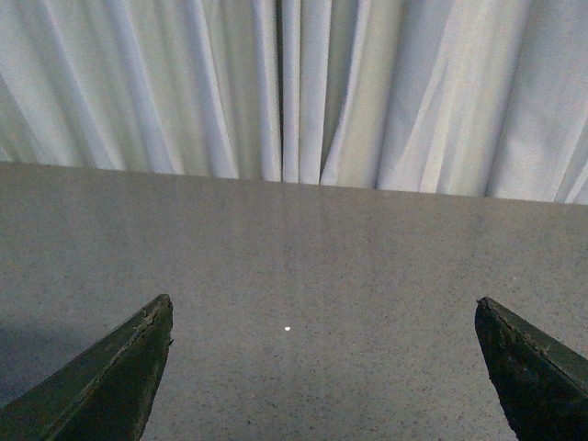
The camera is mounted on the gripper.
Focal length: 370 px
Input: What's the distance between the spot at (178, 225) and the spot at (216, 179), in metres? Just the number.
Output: 0.167
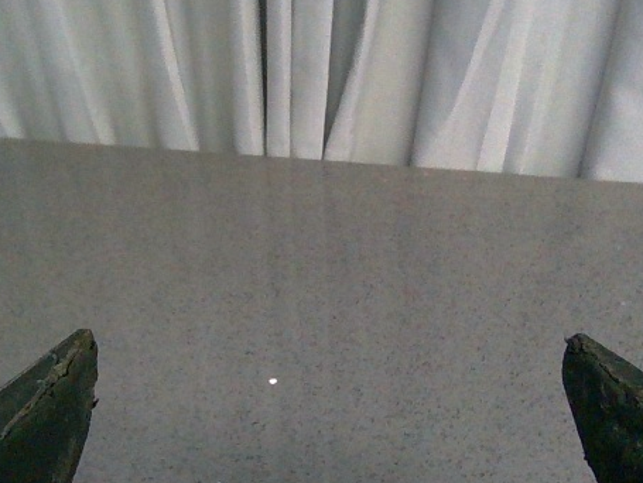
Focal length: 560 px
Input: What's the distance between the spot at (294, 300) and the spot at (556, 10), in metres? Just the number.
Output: 0.374
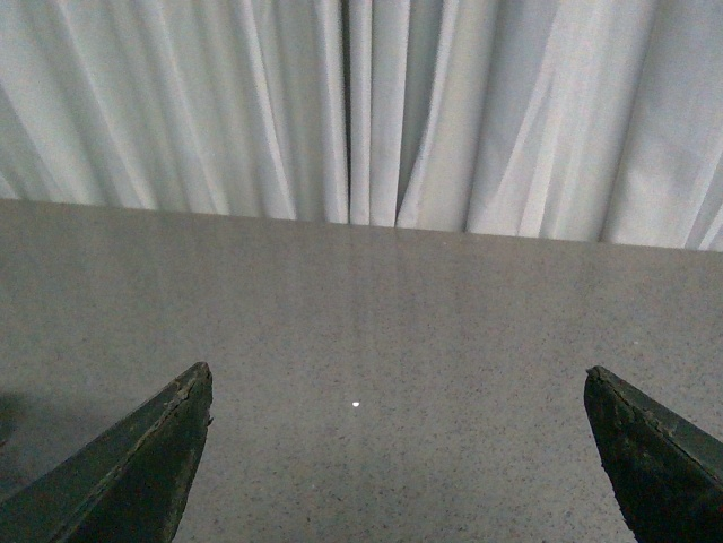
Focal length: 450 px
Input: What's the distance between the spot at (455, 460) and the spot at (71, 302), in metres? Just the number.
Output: 0.480
